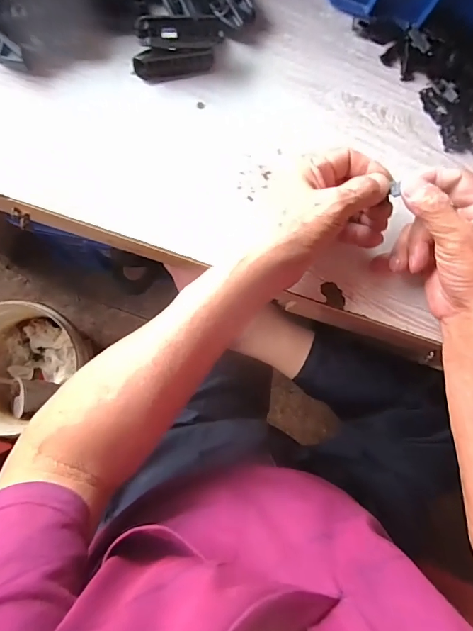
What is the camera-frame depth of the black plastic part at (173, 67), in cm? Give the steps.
Edges: (132, 64), (213, 64)
Physical span across the line of sight ≈ 7.2 cm
Apparent span = 213 - 132 = 81 px
Focal length ≈ 420 px
Depth = focal length * physical span / apparent span = 420 * 7.2 / 81 = 37.3 cm
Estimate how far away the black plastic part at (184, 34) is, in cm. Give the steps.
Edges: (136, 32), (223, 33)
Physical span across the line of sight ≈ 7.3 cm
Apparent span = sqrt((223 - 136)^2 + (33 - 32)^2) = 87 px
Depth = focal length * physical span / apparent span = 420 * 7.3 / 87 = 35.2 cm
